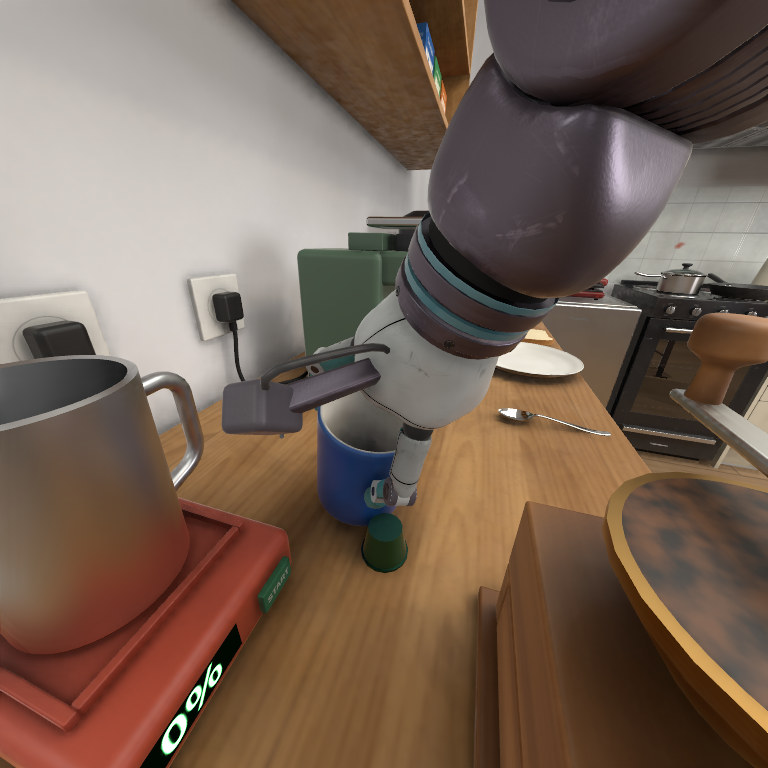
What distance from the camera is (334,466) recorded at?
20.9 cm

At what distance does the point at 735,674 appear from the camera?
0.208ft

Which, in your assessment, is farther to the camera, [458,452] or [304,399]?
[458,452]

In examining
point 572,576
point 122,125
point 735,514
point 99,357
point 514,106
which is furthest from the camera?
point 122,125

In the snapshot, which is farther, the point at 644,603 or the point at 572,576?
the point at 572,576

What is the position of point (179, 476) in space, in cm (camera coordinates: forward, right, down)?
(20.9, -13.9, 6.3)

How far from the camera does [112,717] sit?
12.6cm

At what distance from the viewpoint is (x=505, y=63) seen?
6.7cm

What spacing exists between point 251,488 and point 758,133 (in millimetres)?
2502

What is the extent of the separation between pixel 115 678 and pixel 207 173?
50.3cm

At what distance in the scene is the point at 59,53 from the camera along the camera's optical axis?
0.848 ft

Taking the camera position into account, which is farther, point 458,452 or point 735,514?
point 458,452

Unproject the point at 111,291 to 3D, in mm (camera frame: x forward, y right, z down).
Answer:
(320, -284, -96)

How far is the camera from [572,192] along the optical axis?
68 millimetres

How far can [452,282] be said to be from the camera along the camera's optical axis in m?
0.10

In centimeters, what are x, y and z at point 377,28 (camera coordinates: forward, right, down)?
(44.4, -0.9, -51.5)

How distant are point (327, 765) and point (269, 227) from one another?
0.62 m

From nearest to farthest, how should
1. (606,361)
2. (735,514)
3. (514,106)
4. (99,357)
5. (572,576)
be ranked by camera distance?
(514,106)
(735,514)
(572,576)
(99,357)
(606,361)

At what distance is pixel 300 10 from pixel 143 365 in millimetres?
513

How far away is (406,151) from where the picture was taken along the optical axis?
40.65 inches

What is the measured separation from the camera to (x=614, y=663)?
98 mm

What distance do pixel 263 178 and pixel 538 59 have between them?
57.0cm

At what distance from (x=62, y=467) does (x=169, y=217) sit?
365 millimetres
